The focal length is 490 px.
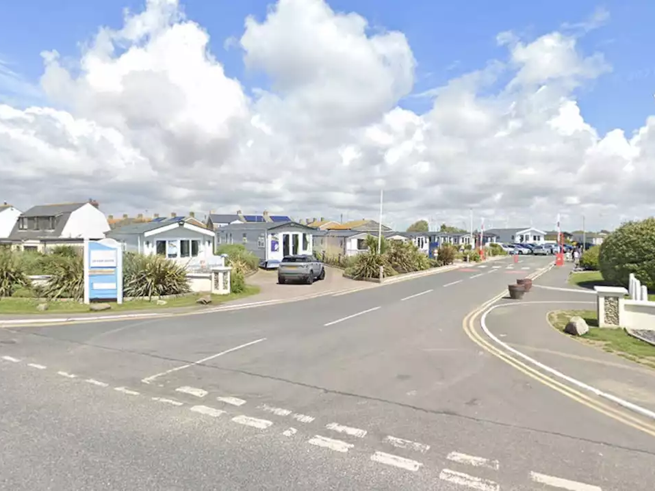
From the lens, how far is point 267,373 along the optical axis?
8952 millimetres

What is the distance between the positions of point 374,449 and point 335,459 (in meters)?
0.54

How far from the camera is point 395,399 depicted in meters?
7.49

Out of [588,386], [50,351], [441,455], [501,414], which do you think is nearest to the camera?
[441,455]

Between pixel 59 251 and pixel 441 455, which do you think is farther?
pixel 59 251

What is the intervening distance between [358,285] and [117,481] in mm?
24157

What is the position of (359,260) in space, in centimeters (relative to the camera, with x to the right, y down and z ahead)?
(219, 106, 3336)

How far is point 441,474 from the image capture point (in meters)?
4.98

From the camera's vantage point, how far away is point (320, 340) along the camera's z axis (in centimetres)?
1219

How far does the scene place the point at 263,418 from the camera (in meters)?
6.57

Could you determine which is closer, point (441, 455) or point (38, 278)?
point (441, 455)

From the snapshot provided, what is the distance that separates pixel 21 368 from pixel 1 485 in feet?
17.5

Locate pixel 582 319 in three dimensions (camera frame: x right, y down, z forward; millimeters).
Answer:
(7743, 2235, 14866)

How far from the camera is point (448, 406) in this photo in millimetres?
7154

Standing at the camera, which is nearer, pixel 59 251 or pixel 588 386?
pixel 588 386

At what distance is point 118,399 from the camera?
24.1 ft

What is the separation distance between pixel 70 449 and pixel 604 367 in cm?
918

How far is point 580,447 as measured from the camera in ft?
18.8

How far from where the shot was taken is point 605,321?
14.0 meters

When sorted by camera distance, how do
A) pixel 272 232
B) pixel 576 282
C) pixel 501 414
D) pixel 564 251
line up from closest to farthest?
pixel 501 414 → pixel 576 282 → pixel 272 232 → pixel 564 251

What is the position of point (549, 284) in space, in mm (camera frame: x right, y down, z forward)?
(13237, 2307, 29152)

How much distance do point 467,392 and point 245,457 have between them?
13.3 ft

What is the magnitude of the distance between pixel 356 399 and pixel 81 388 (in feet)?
14.7
